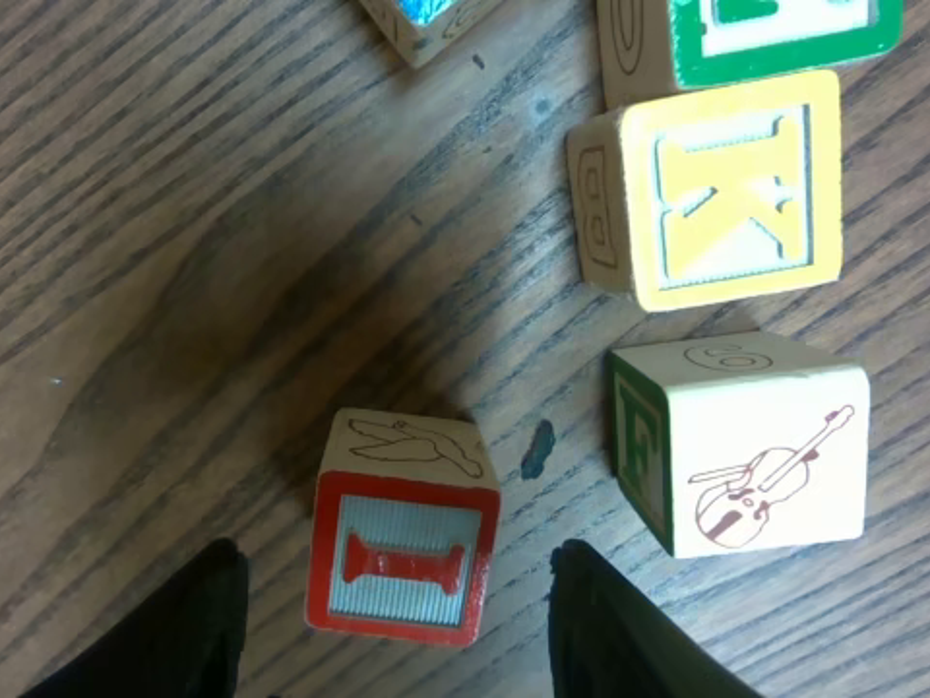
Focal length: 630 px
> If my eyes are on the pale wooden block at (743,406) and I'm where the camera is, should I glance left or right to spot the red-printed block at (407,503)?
left
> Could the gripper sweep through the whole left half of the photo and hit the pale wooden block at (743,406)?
no
